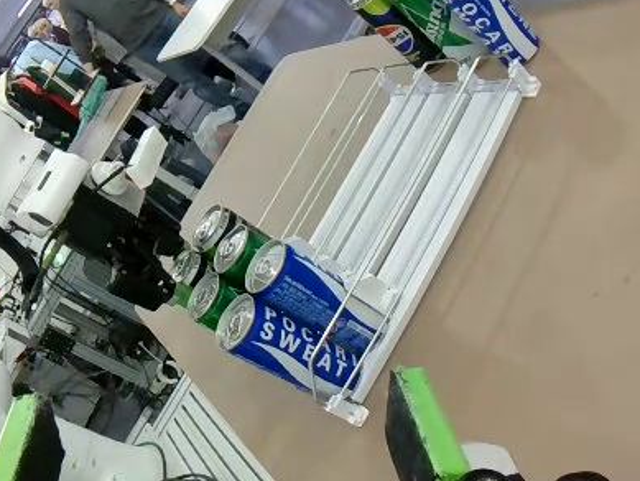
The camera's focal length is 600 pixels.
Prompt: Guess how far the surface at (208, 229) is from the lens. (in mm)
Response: roughly 619 mm

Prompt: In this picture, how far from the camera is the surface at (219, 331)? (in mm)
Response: roughly 504 mm

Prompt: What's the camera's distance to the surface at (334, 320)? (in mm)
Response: roughly 512 mm

